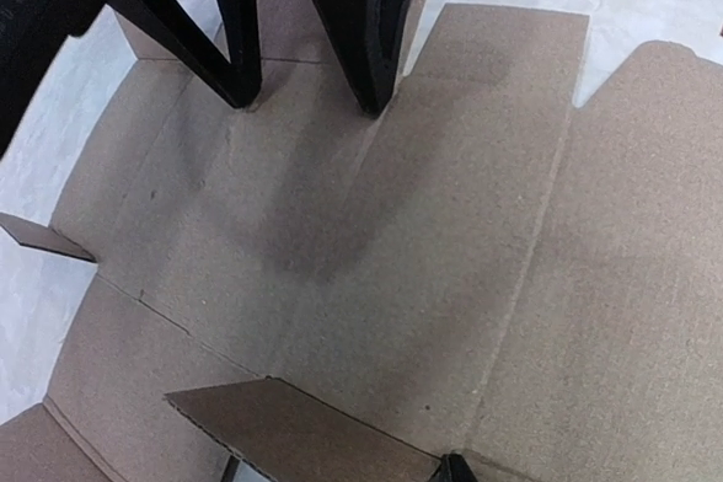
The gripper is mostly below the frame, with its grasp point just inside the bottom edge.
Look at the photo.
Operator: Where is the cardboard seen at (353, 474) left-right relative to the gripper fingers, and how far?
Robot: 1.0 centimetres left.
